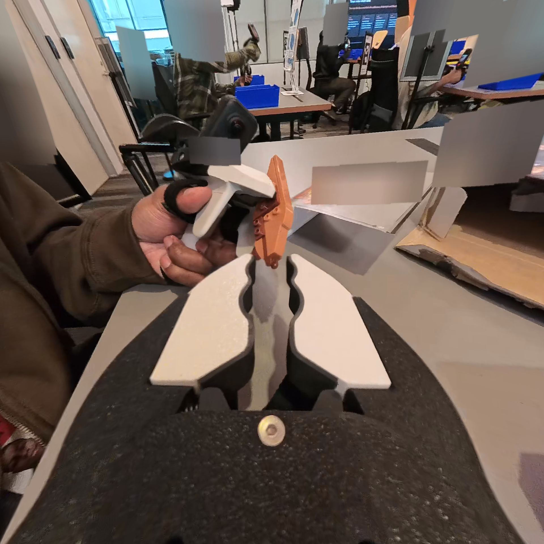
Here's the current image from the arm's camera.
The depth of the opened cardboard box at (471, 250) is 27.3cm.
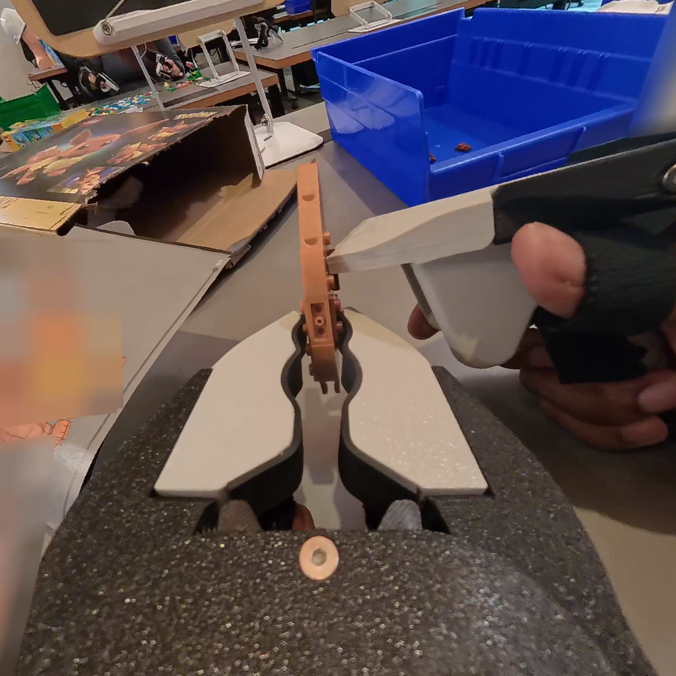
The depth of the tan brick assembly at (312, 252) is 11.1cm.
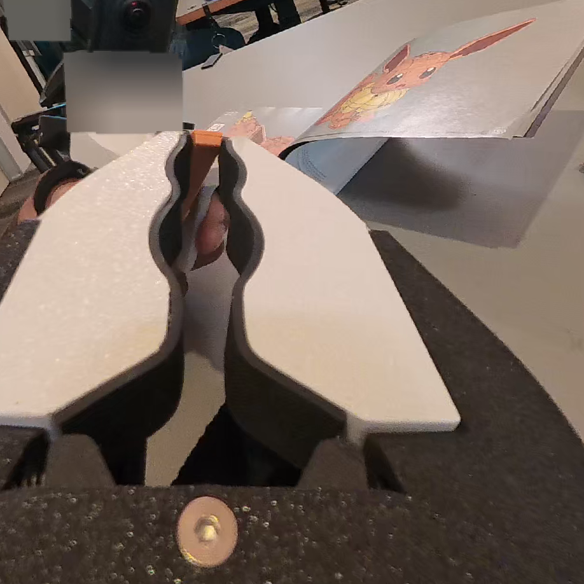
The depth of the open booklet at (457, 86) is 25.2cm.
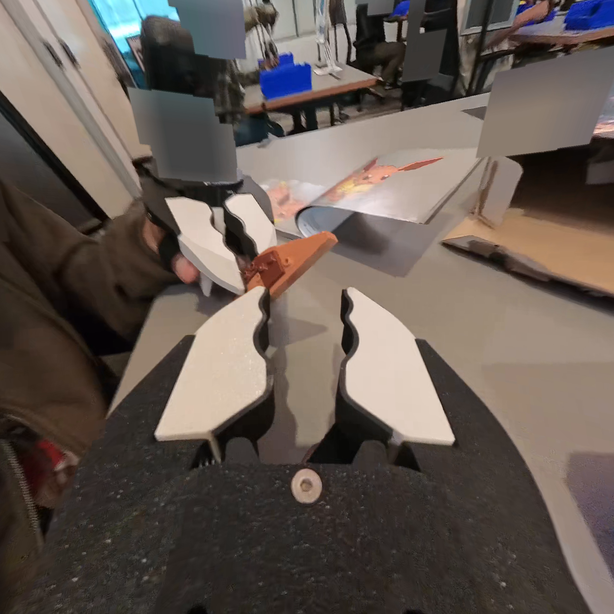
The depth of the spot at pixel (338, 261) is 28.8cm.
